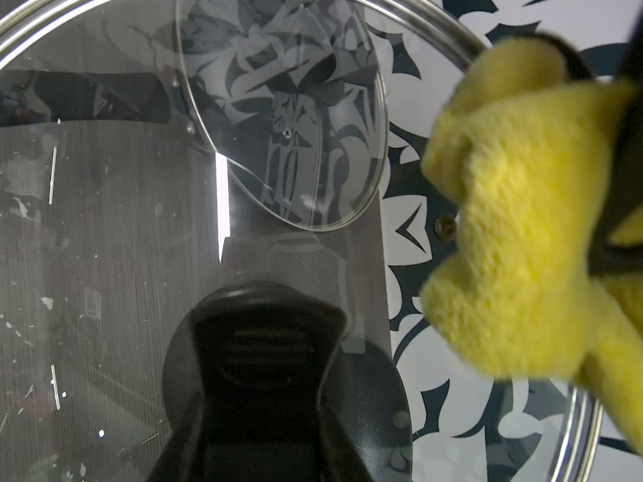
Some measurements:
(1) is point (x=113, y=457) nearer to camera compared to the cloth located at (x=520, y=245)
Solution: No
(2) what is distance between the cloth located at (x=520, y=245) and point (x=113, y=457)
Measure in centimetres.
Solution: Roughly 33.2 cm
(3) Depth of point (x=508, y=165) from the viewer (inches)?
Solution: Roughly 3.2 in
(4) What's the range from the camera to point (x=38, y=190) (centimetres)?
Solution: Roughly 21.7 cm
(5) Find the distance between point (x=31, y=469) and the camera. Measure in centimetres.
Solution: Roughly 20.1 cm
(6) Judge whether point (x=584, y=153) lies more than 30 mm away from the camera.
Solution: Yes
